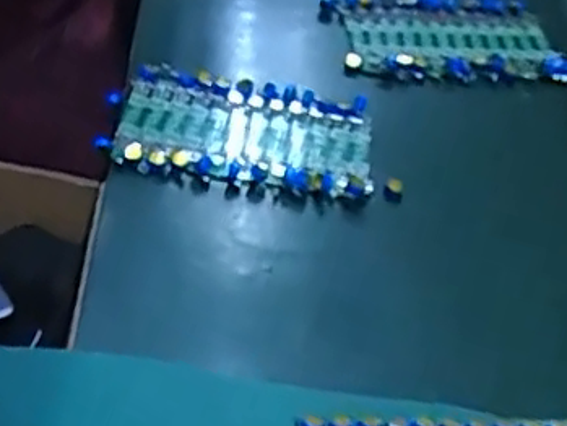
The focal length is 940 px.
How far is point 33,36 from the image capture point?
81.7cm

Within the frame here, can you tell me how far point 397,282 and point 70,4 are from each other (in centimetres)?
43.1

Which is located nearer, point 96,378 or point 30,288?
point 96,378

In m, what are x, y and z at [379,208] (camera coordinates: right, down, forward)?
(0.059, -0.002, 0.582)

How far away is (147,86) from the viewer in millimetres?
623

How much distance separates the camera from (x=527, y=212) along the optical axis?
63.5 cm

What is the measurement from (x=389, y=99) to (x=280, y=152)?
0.114 meters

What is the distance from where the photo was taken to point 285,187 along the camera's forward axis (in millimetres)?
574

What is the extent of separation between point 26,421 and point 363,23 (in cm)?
41.3

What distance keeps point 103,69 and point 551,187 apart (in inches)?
16.21

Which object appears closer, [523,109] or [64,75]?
[523,109]

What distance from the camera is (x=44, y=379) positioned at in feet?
1.498

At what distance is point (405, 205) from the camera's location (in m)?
0.605

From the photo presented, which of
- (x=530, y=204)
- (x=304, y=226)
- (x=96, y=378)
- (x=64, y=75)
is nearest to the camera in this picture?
(x=96, y=378)

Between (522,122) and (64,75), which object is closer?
(522,122)

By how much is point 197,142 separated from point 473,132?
20.0cm

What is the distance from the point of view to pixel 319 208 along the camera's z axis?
57.1cm

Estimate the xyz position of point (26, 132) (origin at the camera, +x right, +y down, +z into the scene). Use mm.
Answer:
(-213, -67, 770)

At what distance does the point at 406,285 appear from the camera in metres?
0.589

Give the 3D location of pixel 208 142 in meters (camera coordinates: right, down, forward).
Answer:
(-0.047, -0.044, 0.588)

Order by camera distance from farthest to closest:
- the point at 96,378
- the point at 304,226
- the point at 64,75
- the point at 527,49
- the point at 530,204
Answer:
1. the point at 64,75
2. the point at 527,49
3. the point at 530,204
4. the point at 304,226
5. the point at 96,378

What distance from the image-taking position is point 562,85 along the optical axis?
0.699 meters

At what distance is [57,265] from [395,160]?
30.7 centimetres
